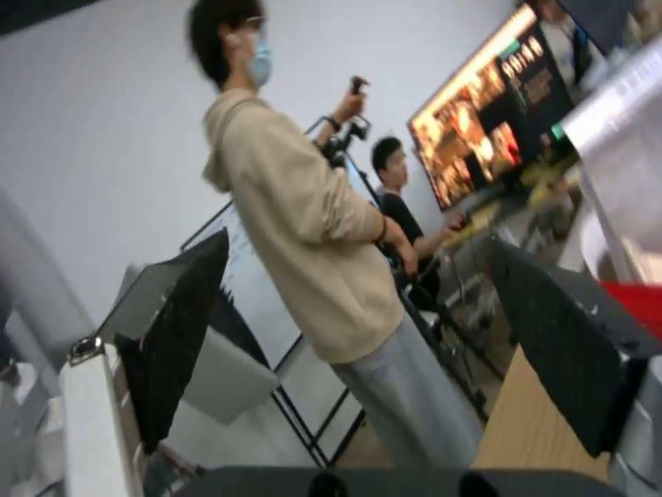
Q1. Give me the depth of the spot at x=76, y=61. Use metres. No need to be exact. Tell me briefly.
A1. 2.5 m, roughly.

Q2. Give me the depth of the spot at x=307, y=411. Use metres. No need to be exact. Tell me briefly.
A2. 2.7 m, roughly.

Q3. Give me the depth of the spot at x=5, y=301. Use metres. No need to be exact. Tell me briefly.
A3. 0.3 m, roughly.

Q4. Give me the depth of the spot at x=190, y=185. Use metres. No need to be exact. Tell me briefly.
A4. 2.7 m, roughly.

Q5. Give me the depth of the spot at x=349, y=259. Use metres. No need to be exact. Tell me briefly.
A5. 1.0 m, roughly.

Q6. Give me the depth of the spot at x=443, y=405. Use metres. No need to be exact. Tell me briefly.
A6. 1.0 m, roughly.

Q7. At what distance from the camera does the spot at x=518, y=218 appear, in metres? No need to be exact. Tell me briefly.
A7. Roughly 1.2 m.

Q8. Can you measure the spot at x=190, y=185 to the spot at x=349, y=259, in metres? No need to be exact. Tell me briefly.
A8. Roughly 2.1 m in a straight line.

